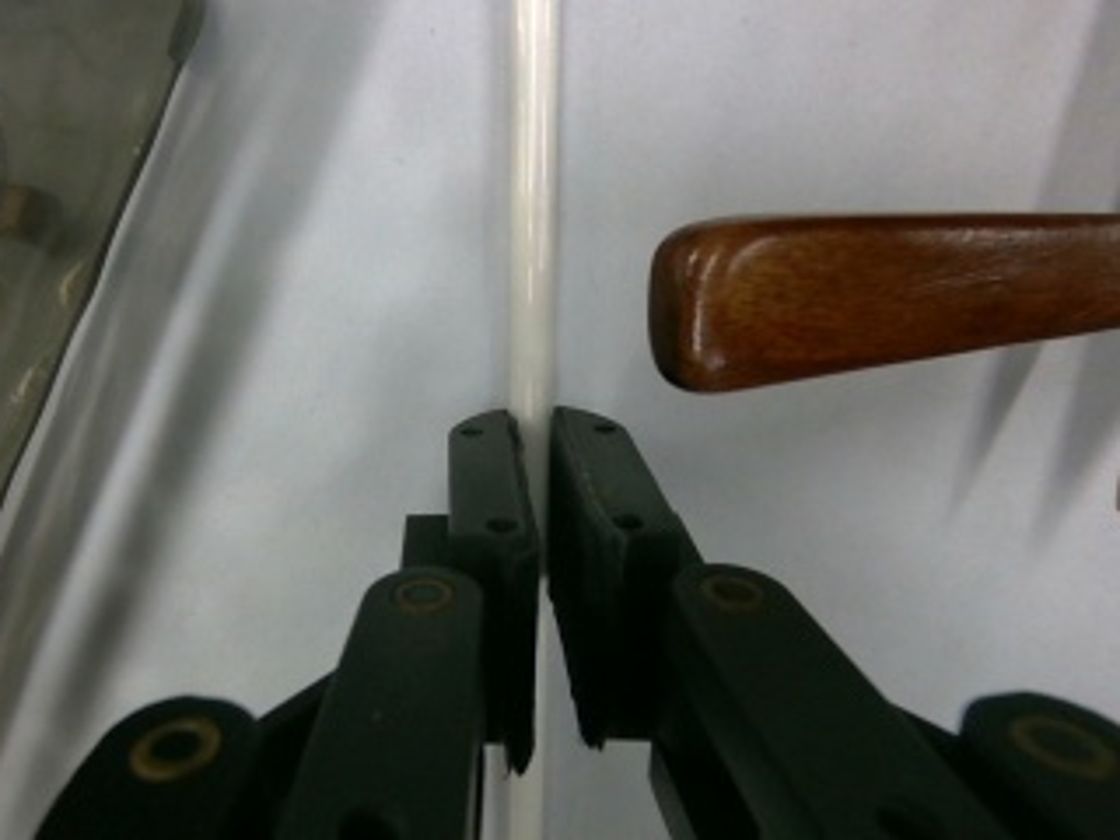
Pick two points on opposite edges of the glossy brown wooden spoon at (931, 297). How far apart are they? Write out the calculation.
Actual span ≈ 1.4 cm
Edges: (922, 214), (938, 353)
Span in the image = √((938 - 922)² + (353 - 214)²) = 140 px
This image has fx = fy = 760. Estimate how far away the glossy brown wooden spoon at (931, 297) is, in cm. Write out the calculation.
Distance = focal length × actual span / span in the image = 760 × 1.4 / 140 = 7.6 cm
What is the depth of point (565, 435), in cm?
8.8
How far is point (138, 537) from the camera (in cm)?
10.8
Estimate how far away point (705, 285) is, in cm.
6.5
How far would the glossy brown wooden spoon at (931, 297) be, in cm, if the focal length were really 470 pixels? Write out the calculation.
Distance = focal length × actual span / span in the image = 470 × 1.4 / 140 = 4.7 cm
